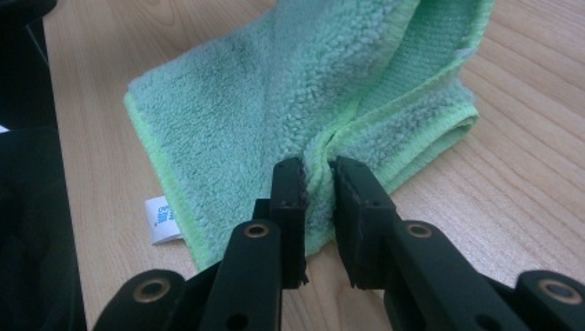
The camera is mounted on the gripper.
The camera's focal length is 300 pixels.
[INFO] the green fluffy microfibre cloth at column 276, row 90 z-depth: 108 mm.
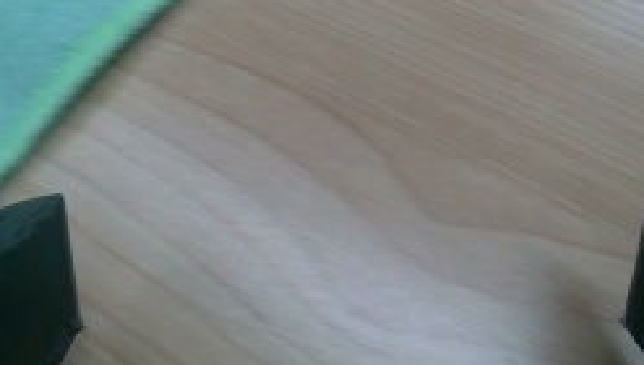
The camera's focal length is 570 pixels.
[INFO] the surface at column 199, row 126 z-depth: 123 mm.
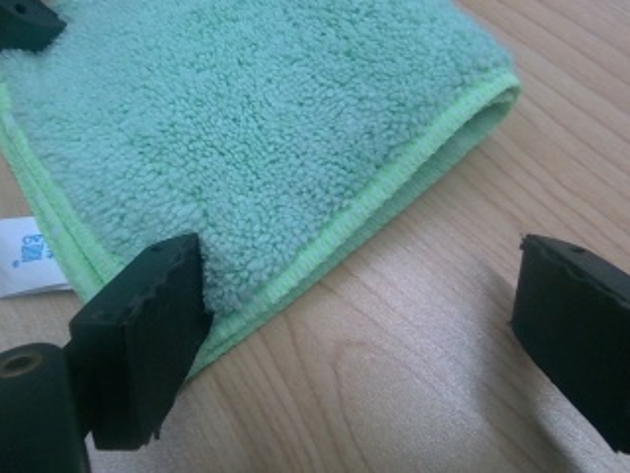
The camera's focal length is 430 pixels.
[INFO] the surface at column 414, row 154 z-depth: 99 mm.
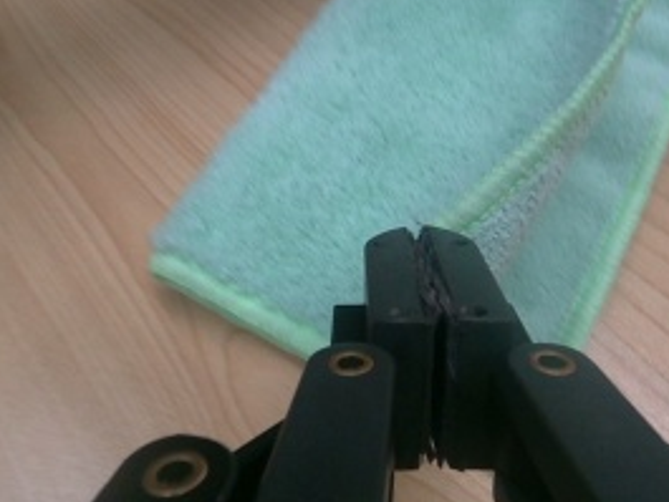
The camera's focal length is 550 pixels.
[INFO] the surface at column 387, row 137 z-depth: 182 mm.
